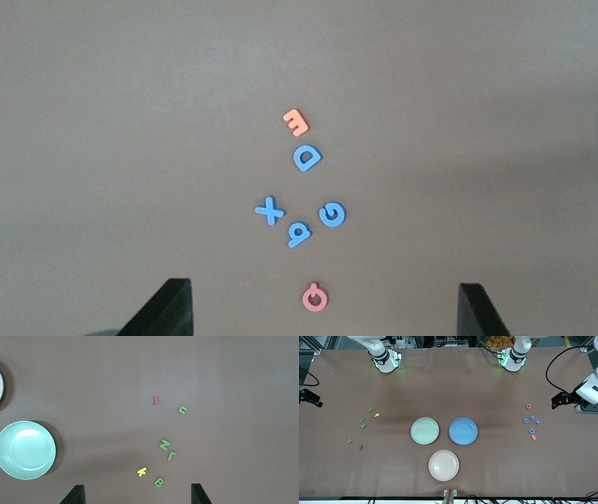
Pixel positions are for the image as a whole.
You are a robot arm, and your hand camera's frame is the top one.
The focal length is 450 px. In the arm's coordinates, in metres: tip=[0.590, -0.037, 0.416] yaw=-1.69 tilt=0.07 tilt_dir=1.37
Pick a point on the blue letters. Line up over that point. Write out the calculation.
Blue letters: pixel (296, 230)
Spot straight below the gripper: (369, 154)
Offset right in the picture ~ -0.097 m
Offset up in the picture ~ -0.101 m
Picture right, in the arm's axes = (cos(yaw), sin(yaw)) = (cos(-1.69), sin(-1.69)) = (-0.119, -0.993)
Picture up, in the arm's axes = (-sin(yaw), cos(yaw)) = (0.993, -0.119)
Move = offset right * picture right + offset up * picture up = -0.097 * (-0.119, -0.993) + (-0.101) * (0.993, -0.119) = (-0.089, 0.108) m
New position = tip + move = (0.590, -0.037) + (-0.089, 0.108) = (0.501, 0.071) m
Length of the move = sqrt((-0.089)**2 + 0.108**2) = 0.140 m
Lined up already (within 0.02 m)? 0.140 >= 0.02, so no
